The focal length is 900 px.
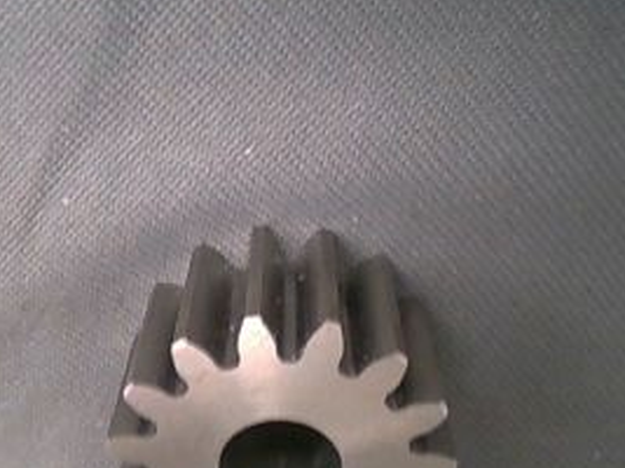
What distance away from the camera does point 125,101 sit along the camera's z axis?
0.111 metres

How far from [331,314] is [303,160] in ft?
0.077

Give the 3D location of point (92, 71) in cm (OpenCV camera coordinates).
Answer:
(-2.7, -1.9, 11.0)

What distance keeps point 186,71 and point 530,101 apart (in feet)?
0.137

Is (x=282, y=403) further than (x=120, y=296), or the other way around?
(x=120, y=296)

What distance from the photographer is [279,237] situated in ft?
0.394

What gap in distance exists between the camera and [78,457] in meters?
0.136

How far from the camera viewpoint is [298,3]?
107mm

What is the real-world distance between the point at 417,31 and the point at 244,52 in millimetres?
20

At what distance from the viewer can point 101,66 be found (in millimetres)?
110

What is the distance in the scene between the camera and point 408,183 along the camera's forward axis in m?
0.117

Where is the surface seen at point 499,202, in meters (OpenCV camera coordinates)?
(0.024, -0.004, 0.118)

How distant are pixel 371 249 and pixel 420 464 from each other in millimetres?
30

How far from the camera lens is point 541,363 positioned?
0.426 ft

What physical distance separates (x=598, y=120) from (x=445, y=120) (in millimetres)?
19

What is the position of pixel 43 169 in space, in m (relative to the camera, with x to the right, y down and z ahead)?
(-0.034, -0.008, 0.115)

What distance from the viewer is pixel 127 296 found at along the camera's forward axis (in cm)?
12.3

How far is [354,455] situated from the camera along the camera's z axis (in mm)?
106

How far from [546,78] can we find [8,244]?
0.235 feet
